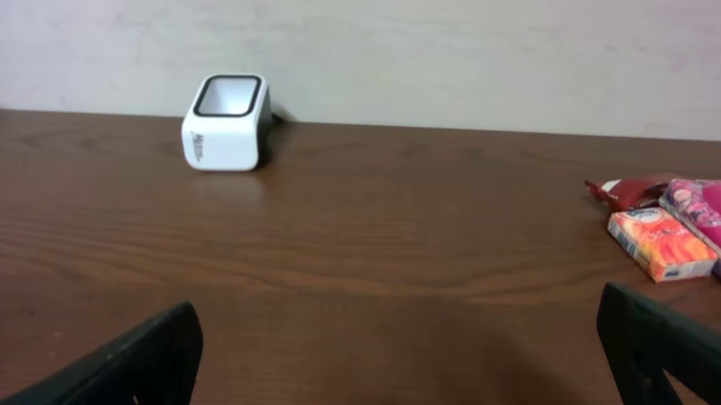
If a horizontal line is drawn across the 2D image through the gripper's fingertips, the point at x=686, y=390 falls below it.
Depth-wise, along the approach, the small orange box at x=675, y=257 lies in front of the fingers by 0.210m.
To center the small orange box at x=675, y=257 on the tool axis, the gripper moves 0.245m to the right and 0.126m down.
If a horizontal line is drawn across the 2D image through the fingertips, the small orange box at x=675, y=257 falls above it.
